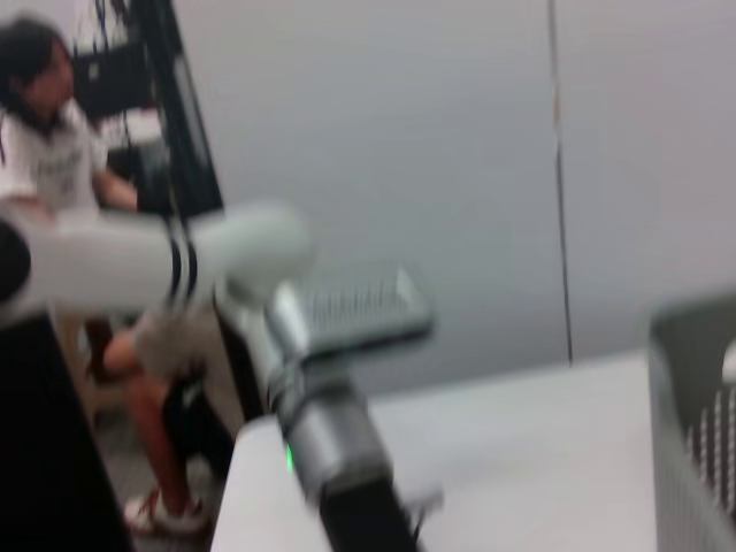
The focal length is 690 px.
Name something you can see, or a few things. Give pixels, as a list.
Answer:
- person (46,161)

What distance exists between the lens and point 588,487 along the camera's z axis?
0.585 meters

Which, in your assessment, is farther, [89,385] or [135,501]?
[89,385]

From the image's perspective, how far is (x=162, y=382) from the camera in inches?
59.83

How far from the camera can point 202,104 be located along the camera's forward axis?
0.762 m

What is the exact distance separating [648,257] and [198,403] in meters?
1.040

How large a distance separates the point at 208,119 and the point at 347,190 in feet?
0.559

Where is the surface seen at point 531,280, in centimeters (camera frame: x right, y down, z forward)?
(18.4, 0.1, 81.7)

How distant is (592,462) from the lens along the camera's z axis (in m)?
0.610

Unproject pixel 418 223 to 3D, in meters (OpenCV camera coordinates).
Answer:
(0.050, -0.064, 0.798)

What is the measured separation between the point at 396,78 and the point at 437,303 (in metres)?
0.267

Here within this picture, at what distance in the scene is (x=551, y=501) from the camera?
1.896 ft

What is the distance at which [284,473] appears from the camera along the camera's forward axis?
675 mm

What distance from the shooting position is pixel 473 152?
75.9cm

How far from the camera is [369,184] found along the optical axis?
0.783 metres

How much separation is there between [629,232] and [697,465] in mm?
358

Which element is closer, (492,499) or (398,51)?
(492,499)

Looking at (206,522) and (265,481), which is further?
(206,522)
